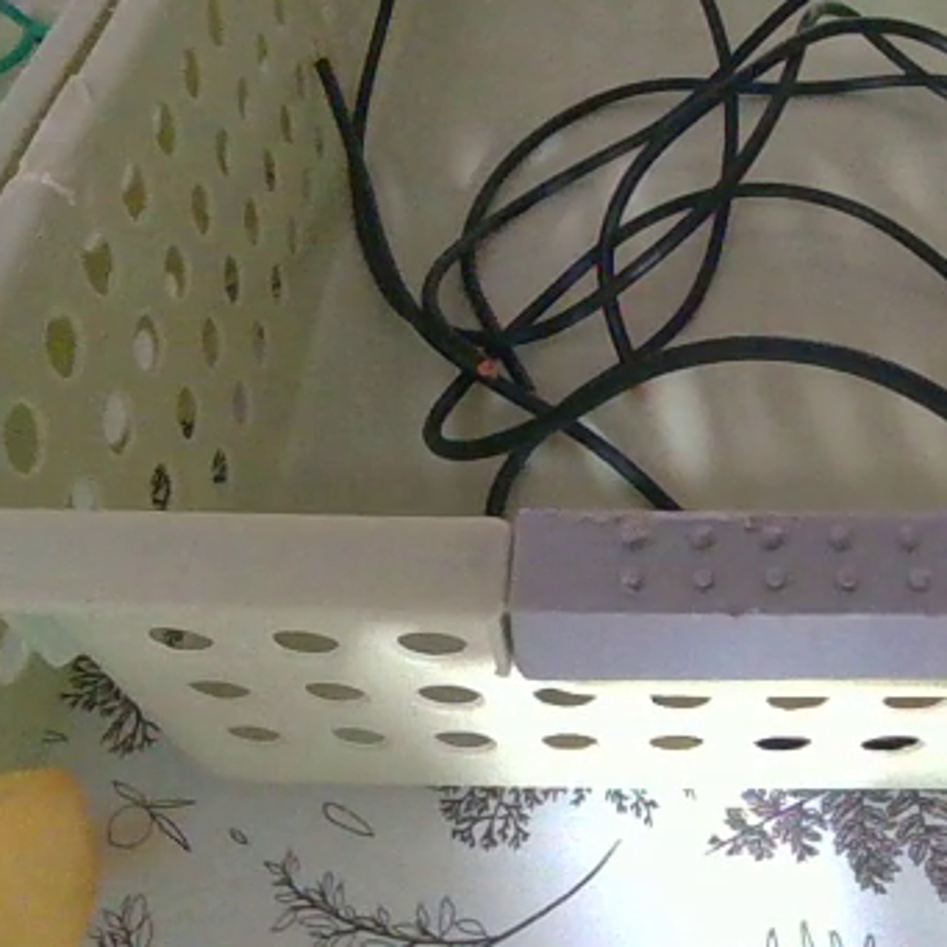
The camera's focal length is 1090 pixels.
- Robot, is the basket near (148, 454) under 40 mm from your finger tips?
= no
